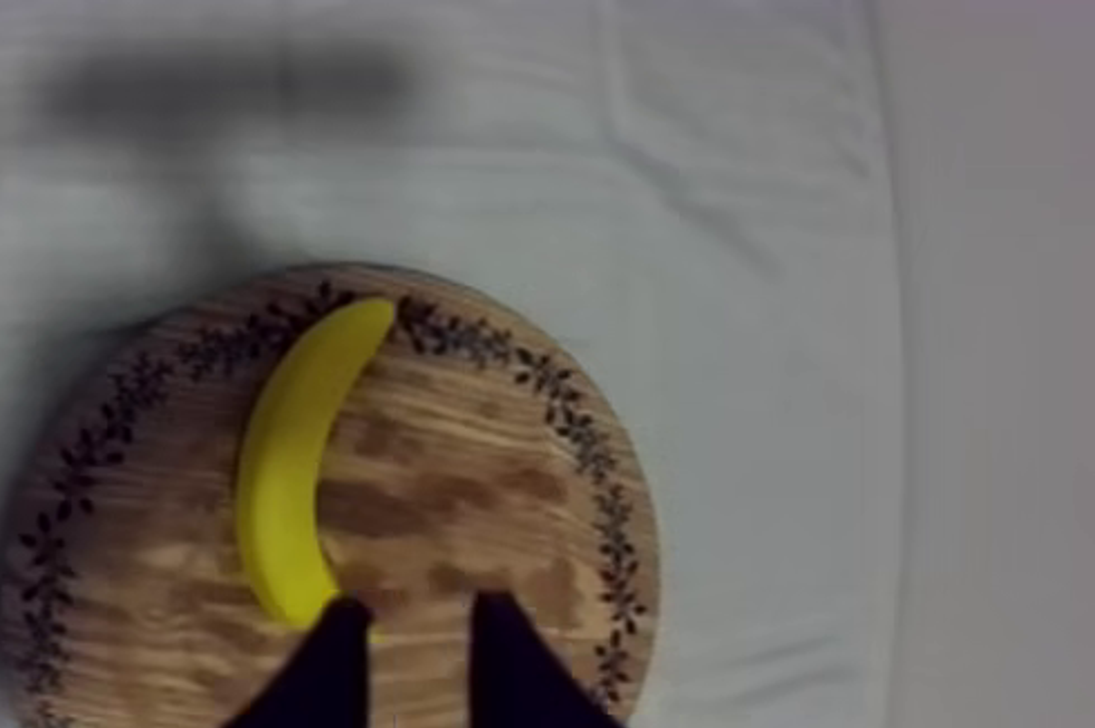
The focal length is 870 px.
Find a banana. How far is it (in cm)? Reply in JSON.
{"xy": [289, 456], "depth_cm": 32.8}
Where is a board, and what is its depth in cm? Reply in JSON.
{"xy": [461, 481], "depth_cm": 38.8}
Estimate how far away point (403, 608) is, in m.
0.382
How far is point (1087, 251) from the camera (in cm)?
38.2
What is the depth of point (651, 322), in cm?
41.9
